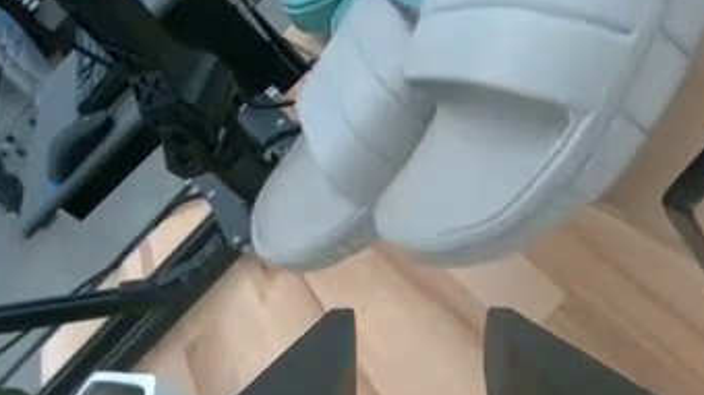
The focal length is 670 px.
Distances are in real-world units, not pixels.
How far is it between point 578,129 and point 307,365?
14.0 cm

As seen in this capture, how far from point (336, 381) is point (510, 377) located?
1.02 inches

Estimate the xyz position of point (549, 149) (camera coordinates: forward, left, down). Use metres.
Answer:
(0.201, -0.060, -0.014)

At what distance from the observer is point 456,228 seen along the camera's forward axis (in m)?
0.218

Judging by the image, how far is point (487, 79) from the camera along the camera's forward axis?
0.669 feet

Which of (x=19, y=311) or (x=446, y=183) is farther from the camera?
(x=19, y=311)

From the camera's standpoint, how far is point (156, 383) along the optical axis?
38.3 cm

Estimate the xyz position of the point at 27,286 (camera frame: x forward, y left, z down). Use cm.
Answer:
(351.3, 168.1, 46.4)

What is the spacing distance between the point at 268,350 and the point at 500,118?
401 mm

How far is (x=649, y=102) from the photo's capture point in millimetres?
200

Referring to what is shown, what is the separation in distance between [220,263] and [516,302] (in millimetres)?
340

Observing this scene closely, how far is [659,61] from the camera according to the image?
19.8 centimetres

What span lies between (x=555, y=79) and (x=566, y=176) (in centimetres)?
2.9

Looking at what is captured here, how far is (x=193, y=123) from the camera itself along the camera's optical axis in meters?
0.586

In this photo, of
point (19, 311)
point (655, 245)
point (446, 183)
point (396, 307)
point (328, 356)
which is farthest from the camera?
point (19, 311)

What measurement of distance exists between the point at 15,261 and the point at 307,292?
3817 millimetres

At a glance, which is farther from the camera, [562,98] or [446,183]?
[446,183]

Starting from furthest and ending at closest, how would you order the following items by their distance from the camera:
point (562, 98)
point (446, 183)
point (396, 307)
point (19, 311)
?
point (19, 311) → point (396, 307) → point (446, 183) → point (562, 98)

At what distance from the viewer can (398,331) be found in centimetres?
48.3

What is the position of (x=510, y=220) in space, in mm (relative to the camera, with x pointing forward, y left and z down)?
(209, -49, 7)

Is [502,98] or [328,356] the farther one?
[502,98]

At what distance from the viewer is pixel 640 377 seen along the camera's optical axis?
0.353 m

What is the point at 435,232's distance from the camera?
222mm
